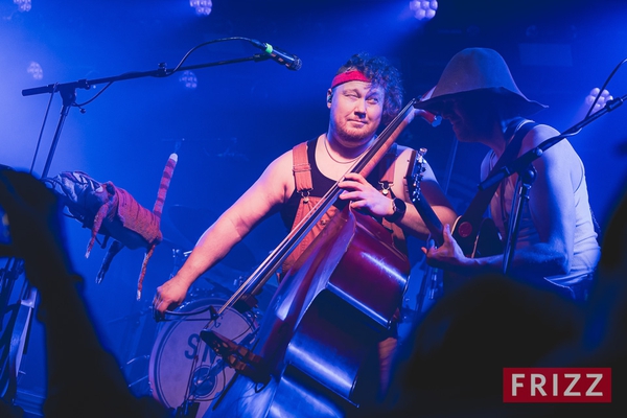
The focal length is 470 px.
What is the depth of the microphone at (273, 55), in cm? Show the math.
Opposite edges: (250, 42), (301, 66)
Actual size across the view ≈ 41.3 cm
Apparent size = √((301 − 250)² + (66 − 42)²) = 56 px
Depth = focal length × actual size / apparent size = 470 × 41.3 / 56 = 346.6 cm
